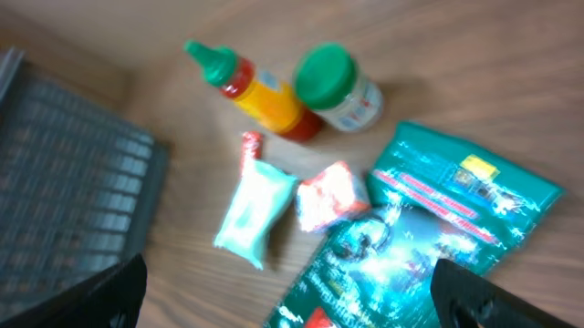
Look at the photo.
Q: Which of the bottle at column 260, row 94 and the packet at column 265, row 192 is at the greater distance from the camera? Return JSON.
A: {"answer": "packet"}
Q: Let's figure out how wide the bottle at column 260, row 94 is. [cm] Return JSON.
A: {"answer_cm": 4.6}
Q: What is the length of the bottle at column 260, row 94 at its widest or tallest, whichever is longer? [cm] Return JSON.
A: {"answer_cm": 17.7}
